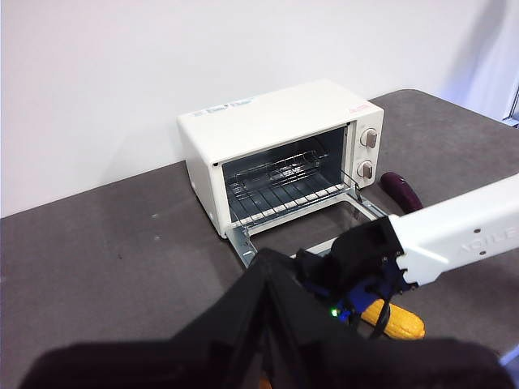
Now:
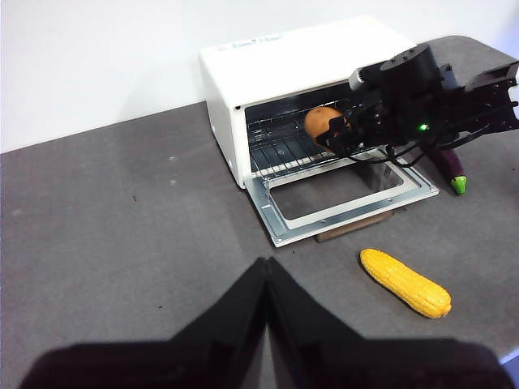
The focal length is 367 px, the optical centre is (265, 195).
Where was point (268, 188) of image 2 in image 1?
[248, 236]
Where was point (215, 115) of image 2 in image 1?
[194, 173]
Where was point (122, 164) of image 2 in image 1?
[106, 225]
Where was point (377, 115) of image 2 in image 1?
moved
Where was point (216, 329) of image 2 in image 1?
on the gripper
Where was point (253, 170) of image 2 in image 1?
[233, 220]
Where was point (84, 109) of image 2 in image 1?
[68, 175]
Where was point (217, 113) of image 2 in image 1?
[197, 171]
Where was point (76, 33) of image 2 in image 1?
[61, 107]
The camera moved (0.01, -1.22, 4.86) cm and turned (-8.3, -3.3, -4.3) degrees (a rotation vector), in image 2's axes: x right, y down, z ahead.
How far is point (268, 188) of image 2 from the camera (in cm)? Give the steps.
In image 1: (248, 236)
Lens distortion: small
With the camera's turn undone = (248, 236) rotated by (8.3, 3.3, 4.3) degrees = (268, 182)
Parallax in y = 182 - 188 = -6 px, too small to triangulate
Depth: about 63.5 cm
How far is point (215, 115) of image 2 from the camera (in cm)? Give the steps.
In image 1: (194, 173)
Lens distortion: small
With the camera's turn undone = (194, 173) rotated by (8.3, 3.3, 4.3) degrees = (218, 115)
Parallax in x = 218 - 215 = 3 px, too small to triangulate
Depth: about 68.8 cm
